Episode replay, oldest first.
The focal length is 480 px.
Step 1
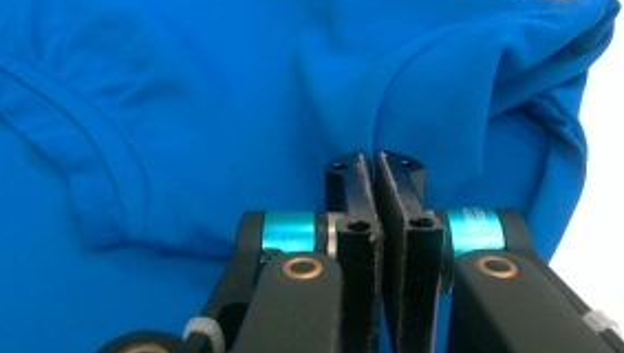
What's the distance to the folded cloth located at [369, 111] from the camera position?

5.1 in.

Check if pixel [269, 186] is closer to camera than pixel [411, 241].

No.

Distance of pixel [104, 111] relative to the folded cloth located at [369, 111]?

3.2 in.

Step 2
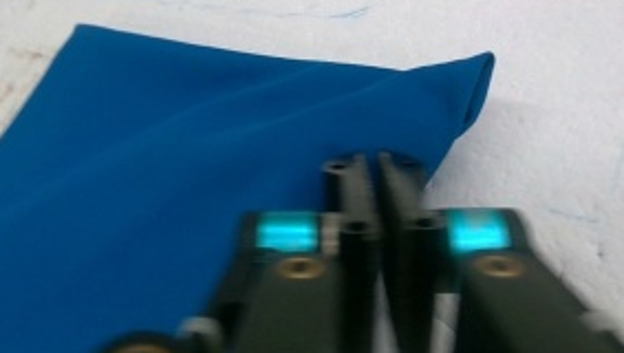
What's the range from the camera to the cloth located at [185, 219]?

4.8 in.

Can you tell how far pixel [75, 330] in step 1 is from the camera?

4.7 in.

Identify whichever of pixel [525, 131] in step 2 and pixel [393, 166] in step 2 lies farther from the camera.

Pixel [525, 131] in step 2.

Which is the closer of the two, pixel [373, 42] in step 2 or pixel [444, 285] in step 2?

Pixel [444, 285] in step 2.

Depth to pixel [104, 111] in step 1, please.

5.9 in.

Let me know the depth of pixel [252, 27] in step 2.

7.2 in.

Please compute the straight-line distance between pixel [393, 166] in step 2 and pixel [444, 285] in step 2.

1.1 in.

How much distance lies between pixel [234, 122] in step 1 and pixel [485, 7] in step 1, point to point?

3.4 in.

